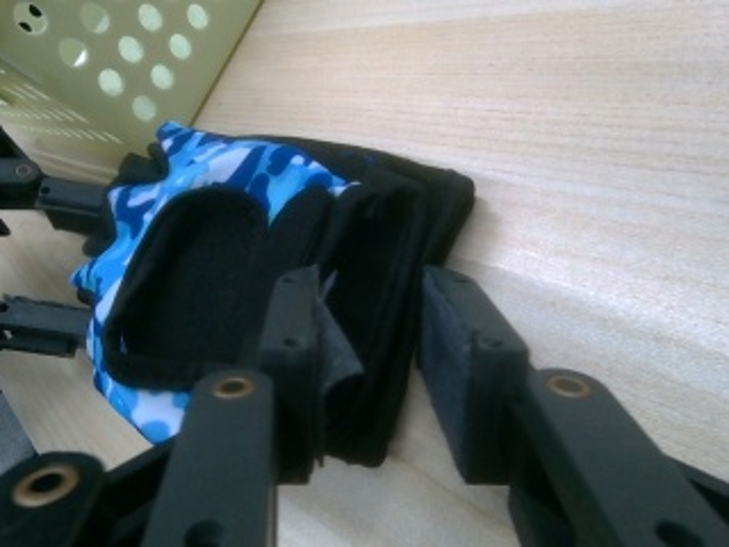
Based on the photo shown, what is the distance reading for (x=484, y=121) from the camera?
13.2 cm

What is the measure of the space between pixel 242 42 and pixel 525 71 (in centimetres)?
13.9

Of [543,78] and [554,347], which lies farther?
[543,78]

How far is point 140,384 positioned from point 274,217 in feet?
0.156

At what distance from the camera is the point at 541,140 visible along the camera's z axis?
12.1 centimetres

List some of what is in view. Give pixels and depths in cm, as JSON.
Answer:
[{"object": "pale yellow perforated basket", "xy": [74, 55], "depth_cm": 16.5}, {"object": "blue camouflage fingerless glove", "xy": [219, 172], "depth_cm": 12.4}]

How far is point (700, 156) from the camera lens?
102 mm

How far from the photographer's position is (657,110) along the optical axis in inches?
4.32

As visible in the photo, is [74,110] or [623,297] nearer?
[623,297]

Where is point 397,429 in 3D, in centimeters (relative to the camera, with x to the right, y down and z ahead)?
(0.6, 3.1, 9.8)

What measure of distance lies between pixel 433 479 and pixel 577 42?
0.110m

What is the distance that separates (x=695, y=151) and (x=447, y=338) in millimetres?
66

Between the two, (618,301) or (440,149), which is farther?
(440,149)

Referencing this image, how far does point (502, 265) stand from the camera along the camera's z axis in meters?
0.113

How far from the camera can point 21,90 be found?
0.593 ft

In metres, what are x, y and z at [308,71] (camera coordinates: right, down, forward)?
(-0.021, -0.075, 0.183)

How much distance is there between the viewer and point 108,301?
4.49 inches

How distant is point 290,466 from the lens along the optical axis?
2.79 inches
